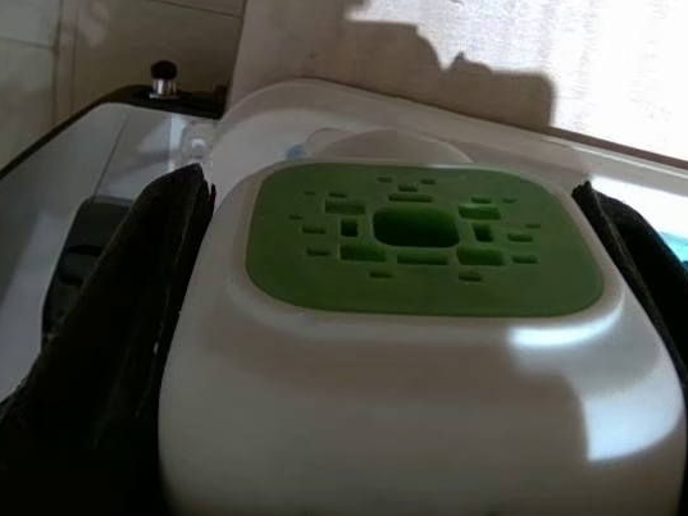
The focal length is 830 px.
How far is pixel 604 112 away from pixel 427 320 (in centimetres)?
15.0

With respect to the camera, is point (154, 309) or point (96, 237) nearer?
point (154, 309)

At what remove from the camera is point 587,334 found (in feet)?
0.254

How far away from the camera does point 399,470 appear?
7.2 cm

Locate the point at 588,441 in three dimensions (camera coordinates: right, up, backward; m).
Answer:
(0.021, -0.016, -0.074)

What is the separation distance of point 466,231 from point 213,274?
27mm

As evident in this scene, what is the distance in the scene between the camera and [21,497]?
71mm

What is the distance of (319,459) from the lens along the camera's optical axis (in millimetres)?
72

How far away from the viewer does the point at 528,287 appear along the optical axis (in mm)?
82

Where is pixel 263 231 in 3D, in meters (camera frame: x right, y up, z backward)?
(-0.009, 0.003, -0.087)

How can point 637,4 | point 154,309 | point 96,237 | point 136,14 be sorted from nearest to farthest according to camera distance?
point 154,309, point 637,4, point 96,237, point 136,14

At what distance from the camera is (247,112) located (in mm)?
182

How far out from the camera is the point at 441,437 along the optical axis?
72 mm

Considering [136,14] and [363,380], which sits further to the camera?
[136,14]

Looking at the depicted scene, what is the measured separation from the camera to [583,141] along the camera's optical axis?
0.696 feet

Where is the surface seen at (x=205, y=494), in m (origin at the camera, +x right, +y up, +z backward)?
(-0.013, -0.021, -0.075)

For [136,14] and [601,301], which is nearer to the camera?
[601,301]

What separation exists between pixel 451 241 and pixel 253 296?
2.4cm

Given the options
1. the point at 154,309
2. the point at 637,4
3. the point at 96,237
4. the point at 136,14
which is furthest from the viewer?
the point at 136,14

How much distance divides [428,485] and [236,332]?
0.022 m

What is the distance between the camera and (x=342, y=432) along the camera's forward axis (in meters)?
0.072

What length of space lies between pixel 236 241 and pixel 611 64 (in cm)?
14.8
